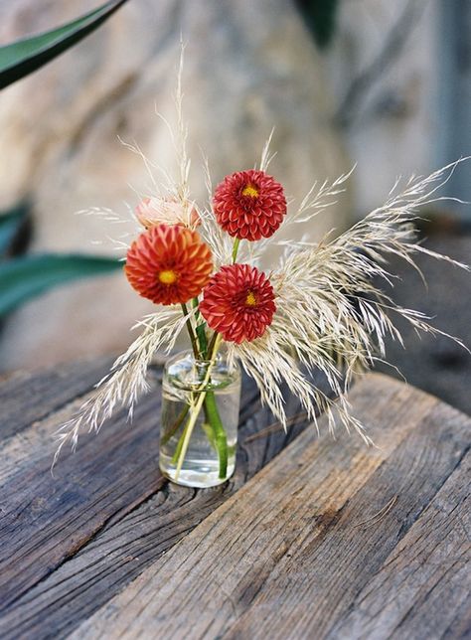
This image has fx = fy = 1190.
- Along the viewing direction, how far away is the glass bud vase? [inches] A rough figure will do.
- 38 in
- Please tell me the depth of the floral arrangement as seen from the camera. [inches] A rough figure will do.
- 34 in
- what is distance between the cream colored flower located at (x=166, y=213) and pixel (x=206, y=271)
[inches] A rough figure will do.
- 3 in
